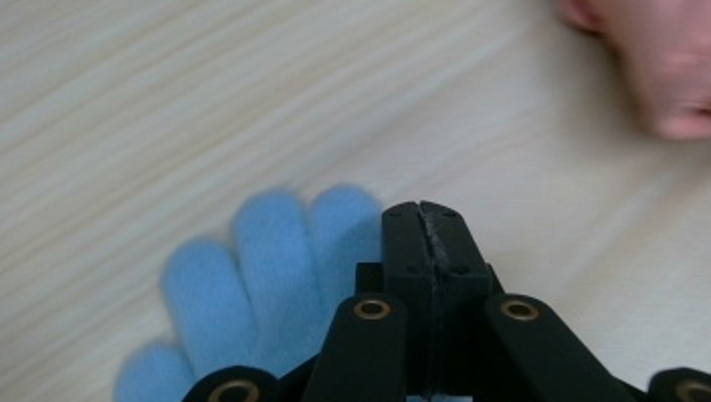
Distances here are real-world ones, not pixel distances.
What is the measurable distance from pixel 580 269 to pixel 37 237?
0.490 feet

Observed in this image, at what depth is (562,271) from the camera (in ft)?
0.359

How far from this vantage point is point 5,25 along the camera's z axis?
6.35 inches

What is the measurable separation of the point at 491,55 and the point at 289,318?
10.1cm

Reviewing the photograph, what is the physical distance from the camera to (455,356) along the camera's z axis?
0.076 meters

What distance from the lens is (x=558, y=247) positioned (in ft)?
0.367

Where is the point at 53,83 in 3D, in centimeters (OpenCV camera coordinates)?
(-9.8, -3.8, 14.9)

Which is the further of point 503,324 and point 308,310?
point 308,310

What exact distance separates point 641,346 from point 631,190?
42 mm

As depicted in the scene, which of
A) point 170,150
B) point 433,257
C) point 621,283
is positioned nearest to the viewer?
point 433,257

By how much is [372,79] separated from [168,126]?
0.064 metres

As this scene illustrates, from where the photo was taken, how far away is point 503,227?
11.5 centimetres

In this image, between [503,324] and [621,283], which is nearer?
[503,324]

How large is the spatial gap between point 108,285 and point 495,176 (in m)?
0.110

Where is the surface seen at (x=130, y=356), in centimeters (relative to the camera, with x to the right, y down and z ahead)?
(-5.7, 3.9, 11.3)

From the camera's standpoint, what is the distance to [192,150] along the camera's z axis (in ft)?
0.440

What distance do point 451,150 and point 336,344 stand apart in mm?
79

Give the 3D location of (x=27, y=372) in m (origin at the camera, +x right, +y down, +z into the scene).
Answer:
(-0.083, 0.044, 0.114)

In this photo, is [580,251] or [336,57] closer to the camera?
[580,251]

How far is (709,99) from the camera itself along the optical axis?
3.79 inches

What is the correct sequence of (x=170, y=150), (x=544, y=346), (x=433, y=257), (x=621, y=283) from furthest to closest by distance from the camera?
1. (x=170, y=150)
2. (x=621, y=283)
3. (x=433, y=257)
4. (x=544, y=346)

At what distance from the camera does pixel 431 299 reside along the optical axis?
0.247 ft

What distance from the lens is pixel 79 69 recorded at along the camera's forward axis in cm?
15.0
